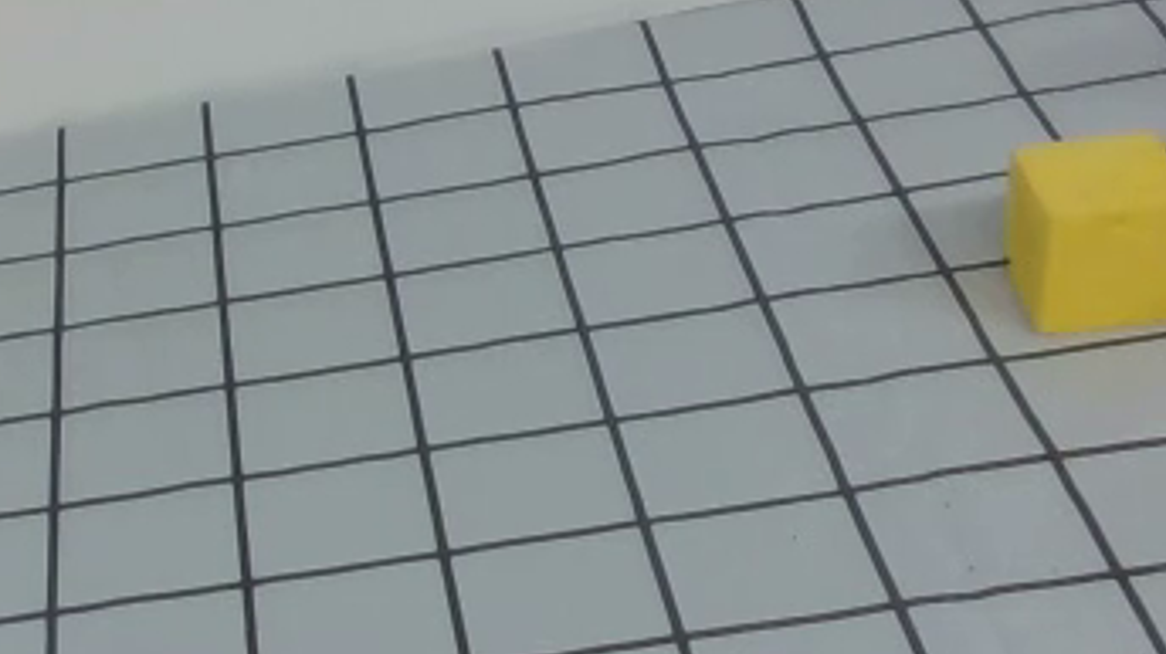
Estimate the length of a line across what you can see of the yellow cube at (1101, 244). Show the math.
True size ≈ 4.8 cm
Edges: (1101, 140), (1101, 327)
Size in the image = 327 - 140 = 187 px
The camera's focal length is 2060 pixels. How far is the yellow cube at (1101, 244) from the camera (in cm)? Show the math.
Distance from the camera = focal length × true size / size in the image = 2060 × 4.8 / 187 = 52.9 cm
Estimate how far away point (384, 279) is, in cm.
61.1
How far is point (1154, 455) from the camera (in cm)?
50.3
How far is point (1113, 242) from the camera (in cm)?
52.5
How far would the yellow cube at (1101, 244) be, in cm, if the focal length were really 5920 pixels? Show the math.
Distance from the camera = focal length × true size / size in the image = 5920 × 4.8 / 187 = 152.0 cm
